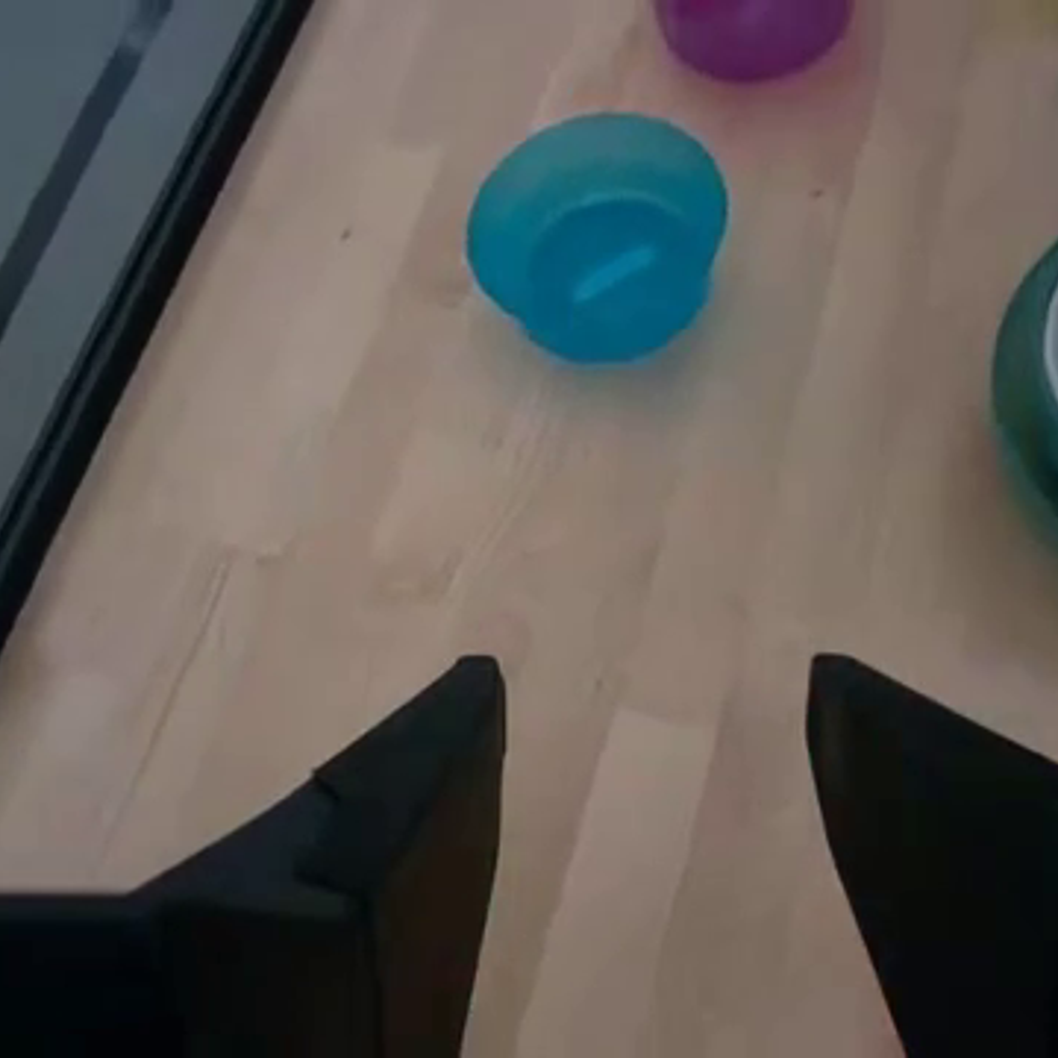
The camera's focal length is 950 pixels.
Q1. Before I do anything, I need to know how wide the blue bowl at (603, 201) is. Measure in metres. Number only.
A1. 0.116

Q2. The blue bowl at (603, 201) — depth (metres)? Number only.
A2. 0.479

